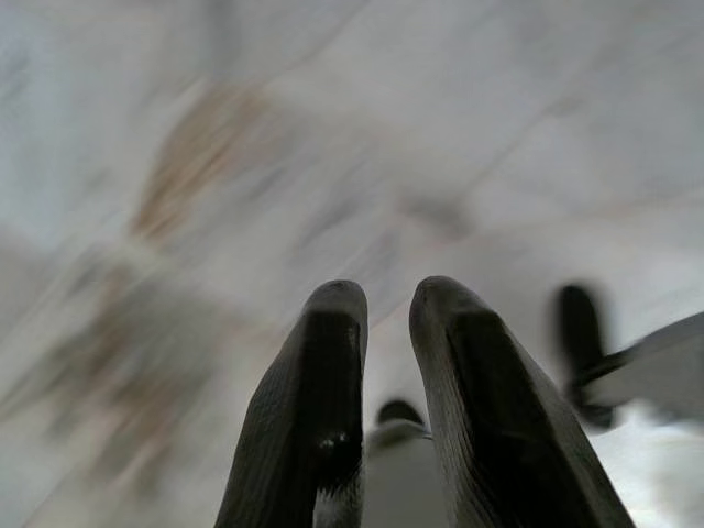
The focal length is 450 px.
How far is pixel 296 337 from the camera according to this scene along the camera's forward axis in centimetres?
7.3

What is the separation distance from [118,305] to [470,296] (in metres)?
0.801

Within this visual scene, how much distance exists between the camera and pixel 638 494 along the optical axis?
60.8 centimetres

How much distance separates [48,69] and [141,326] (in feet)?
1.654

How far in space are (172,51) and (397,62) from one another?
1.323ft

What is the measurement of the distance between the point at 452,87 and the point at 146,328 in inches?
25.70

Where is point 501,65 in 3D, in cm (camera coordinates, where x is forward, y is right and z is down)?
(75.8, 24.6, -33.5)

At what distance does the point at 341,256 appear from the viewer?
2.264 ft

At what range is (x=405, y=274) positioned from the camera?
671 millimetres

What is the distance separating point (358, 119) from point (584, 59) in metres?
0.396

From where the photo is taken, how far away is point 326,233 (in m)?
0.704

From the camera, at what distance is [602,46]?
0.759 metres

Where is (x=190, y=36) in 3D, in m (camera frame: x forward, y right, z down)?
(0.803, -0.294, -0.407)

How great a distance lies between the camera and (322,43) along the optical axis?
785mm

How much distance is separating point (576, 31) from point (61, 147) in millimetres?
923

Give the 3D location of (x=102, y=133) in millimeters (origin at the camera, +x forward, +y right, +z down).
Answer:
(799, -449, -232)

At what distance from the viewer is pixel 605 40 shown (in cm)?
76.0

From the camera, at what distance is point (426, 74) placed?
30.11 inches
